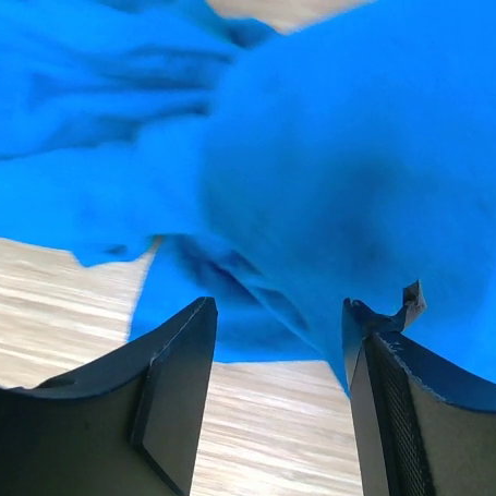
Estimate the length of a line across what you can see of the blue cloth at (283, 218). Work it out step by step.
Actual size ~ 13.7 cm
Endpoints: (283, 37), (283, 359)
Size in pixels = 359 - 37 = 322 px
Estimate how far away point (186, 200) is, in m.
0.168
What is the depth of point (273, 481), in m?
0.226
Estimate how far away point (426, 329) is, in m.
0.163
